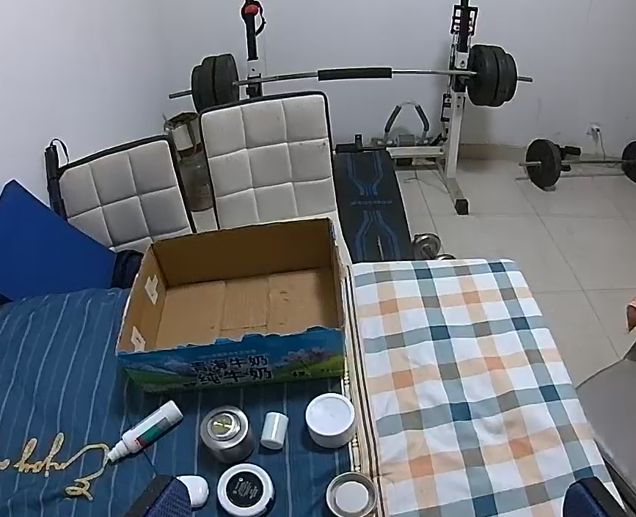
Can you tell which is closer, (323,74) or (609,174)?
(323,74)

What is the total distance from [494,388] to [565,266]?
1522 mm

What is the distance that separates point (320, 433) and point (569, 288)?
1.599 meters

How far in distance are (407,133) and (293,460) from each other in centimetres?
219.1

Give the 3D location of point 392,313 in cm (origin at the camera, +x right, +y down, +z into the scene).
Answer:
(12.1, 9.0, 73.3)

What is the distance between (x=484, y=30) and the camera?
208.2cm

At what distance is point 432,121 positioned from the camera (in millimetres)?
2398

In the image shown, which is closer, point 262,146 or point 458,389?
point 458,389

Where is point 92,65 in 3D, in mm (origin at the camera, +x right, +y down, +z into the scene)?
(-813, -726, 1382)

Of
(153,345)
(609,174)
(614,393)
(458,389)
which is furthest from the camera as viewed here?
(609,174)

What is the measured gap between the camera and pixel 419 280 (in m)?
0.787

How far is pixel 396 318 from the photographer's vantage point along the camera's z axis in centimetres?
72.3

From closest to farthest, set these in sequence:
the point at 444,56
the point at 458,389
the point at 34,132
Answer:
the point at 458,389
the point at 34,132
the point at 444,56

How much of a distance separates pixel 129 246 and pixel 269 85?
1.231m

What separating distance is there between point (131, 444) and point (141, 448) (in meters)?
0.018

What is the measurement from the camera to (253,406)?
2.056 feet

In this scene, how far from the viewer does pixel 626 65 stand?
2122mm

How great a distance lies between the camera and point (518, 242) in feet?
6.514

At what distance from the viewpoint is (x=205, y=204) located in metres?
2.454

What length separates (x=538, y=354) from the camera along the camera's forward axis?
2.102ft

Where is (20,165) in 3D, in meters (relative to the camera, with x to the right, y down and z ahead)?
(-0.800, -0.292, 1.016)

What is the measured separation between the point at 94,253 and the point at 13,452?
0.699 m

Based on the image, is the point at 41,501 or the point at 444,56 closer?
the point at 41,501
